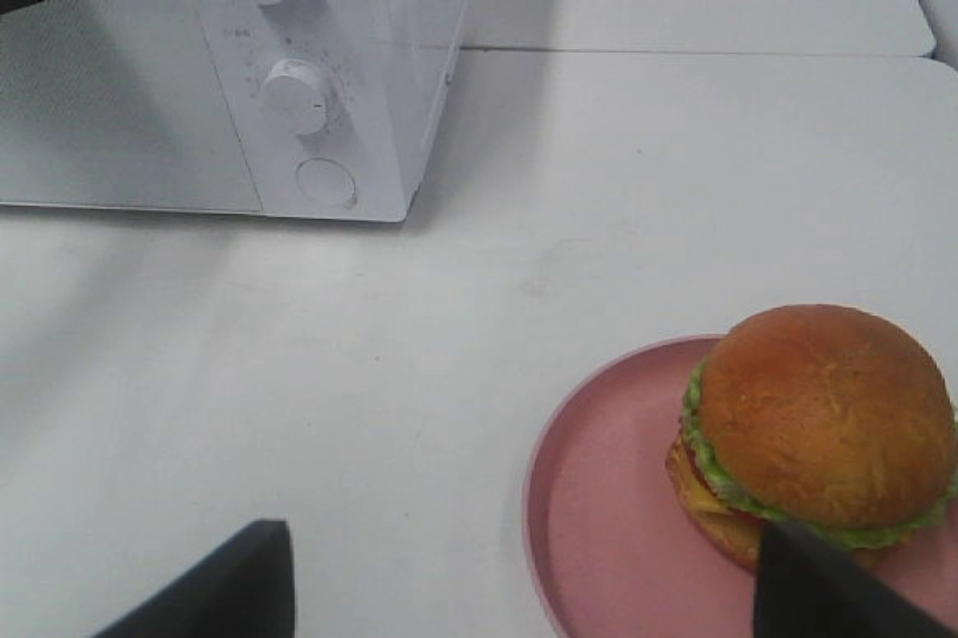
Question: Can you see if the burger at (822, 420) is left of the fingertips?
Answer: No.

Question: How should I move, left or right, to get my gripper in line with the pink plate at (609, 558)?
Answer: Right.

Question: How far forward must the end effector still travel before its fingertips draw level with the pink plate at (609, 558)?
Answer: 22.0 centimetres.

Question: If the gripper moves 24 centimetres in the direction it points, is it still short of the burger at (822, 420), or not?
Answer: No.

